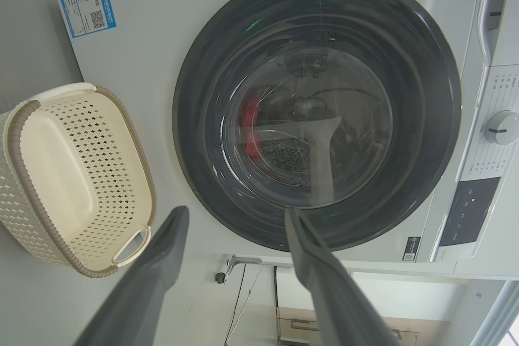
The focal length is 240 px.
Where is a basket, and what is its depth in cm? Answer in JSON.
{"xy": [55, 157], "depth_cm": 44.2}
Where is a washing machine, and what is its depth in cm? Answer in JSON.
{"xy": [282, 104], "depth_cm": 45.1}
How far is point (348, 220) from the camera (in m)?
0.455
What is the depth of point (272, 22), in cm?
35.0
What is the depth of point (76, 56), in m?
0.448
